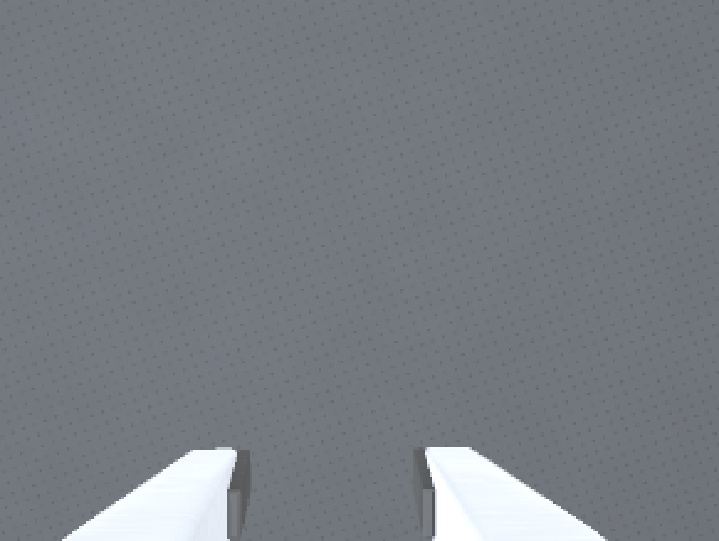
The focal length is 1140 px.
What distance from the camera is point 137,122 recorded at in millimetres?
923

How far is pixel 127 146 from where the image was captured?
36.46 inches

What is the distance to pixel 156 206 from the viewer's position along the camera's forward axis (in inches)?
36.78

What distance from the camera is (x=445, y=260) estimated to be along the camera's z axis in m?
0.943

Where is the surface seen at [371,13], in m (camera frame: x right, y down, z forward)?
(0.010, -0.208, 0.910)

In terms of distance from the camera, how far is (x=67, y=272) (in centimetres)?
94.2

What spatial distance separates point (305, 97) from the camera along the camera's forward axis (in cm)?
92.1

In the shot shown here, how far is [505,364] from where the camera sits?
957 millimetres

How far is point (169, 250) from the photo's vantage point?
3.084ft

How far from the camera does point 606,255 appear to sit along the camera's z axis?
3.095ft
